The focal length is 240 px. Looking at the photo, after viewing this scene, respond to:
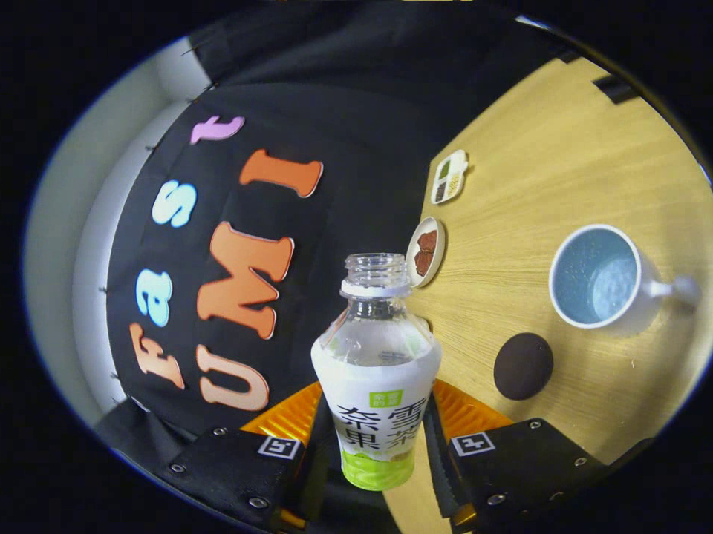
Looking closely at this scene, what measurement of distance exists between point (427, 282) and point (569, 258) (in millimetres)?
450

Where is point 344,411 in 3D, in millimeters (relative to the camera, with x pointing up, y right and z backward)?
(-79, -7, -97)

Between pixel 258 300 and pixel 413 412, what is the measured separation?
72.7 centimetres

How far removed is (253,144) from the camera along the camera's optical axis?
2.605 ft

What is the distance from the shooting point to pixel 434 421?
0.084 metres

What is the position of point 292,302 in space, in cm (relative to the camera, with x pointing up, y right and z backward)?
(-12.6, -20.2, -74.4)

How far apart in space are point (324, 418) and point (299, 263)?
686mm

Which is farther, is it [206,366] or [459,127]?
[459,127]

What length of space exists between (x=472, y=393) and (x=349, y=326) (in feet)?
1.025

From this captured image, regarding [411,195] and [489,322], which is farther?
[411,195]

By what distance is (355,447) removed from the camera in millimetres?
106

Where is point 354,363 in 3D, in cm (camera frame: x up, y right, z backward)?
(-4.4, -0.1, -9.0)

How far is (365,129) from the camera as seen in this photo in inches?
32.56

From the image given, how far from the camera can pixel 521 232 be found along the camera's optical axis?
0.316 meters

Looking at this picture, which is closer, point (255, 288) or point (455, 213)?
point (455, 213)

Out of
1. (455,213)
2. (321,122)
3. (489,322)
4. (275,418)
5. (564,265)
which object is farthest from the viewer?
(321,122)

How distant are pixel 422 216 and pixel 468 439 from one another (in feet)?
2.594

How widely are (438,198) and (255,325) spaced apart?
73.7 centimetres

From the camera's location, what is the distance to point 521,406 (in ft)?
0.633

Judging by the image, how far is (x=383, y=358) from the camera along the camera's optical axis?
9.0cm

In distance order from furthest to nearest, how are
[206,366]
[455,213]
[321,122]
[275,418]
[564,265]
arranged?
[321,122]
[206,366]
[455,213]
[564,265]
[275,418]

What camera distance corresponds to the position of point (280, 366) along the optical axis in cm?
72.5

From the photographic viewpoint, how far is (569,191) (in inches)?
8.97
